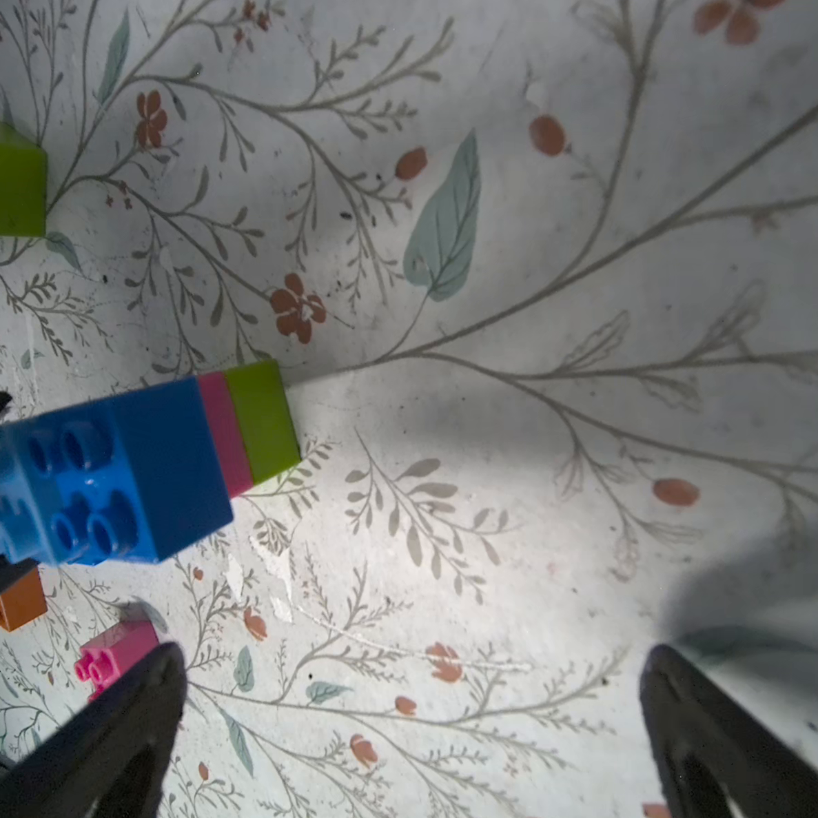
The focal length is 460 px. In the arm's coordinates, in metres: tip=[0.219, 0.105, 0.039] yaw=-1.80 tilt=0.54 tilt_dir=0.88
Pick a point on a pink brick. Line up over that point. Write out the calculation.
Pink brick: at (224, 428)
Where the gripper would land: (480, 581)
Offset right in the picture: about -0.060 m
Offset up in the picture: about 0.038 m
Picture right, in the arm's axes = (cos(yaw), sin(yaw)) = (cos(-1.80), sin(-1.80)) = (-0.227, -0.974)
Picture up, in the arm's axes = (-sin(yaw), cos(yaw)) = (0.974, -0.227)
Move = offset right * picture right + offset up * picture up = -0.060 * (-0.227, -0.974) + 0.038 * (0.974, -0.227) = (0.051, 0.050) m
New position = tip + move = (0.219, 0.105) + (0.051, 0.050) = (0.270, 0.155) m
Length of the move = sqrt(0.051^2 + 0.050^2) = 0.071 m
Lined up to begin with (within 0.02 m)? 0.071 >= 0.02, so no
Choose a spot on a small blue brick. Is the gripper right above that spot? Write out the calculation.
Small blue brick: at (95, 480)
Where the gripper would land: (480, 581)
Offset right in the picture: about -0.065 m
Offset up in the picture: about 0.034 m
Picture right, in the arm's axes = (cos(yaw), sin(yaw)) = (cos(-1.80), sin(-1.80)) = (-0.227, -0.974)
Picture up, in the arm's axes = (-sin(yaw), cos(yaw)) = (0.974, -0.227)
Move = offset right * picture right + offset up * picture up = -0.065 * (-0.227, -0.974) + 0.034 * (0.974, -0.227) = (0.048, 0.056) m
New position = tip + move = (0.219, 0.105) + (0.048, 0.056) = (0.267, 0.161) m
Length of the move = sqrt(0.048^2 + 0.056^2) = 0.074 m
Lined up (within 0.02 m)? 0.074 >= 0.02, so no
